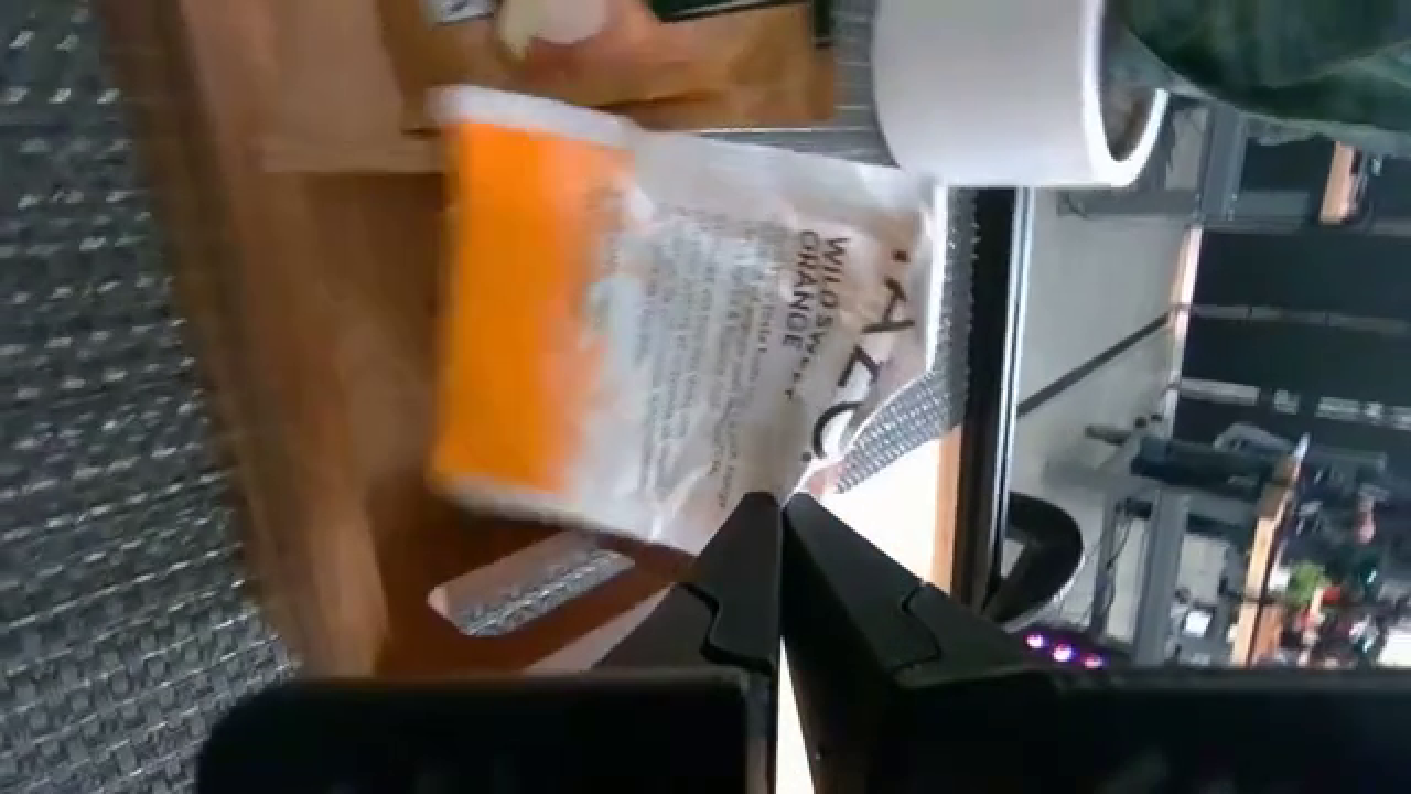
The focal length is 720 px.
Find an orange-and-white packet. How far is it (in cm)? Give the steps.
Location: (688, 305)
Edges: (445, 291), (903, 383)
Size in pixels = √((903 − 445)² + (383 − 291)²) = 467 px
Actual size ≈ 7.3 cm
Distance = focal length × actual size ÷ size in pixels = 720 × 7.3 ÷ 467 = 11.3 cm
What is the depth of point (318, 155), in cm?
9.0
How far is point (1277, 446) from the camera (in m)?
3.03
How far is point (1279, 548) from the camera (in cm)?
254.8
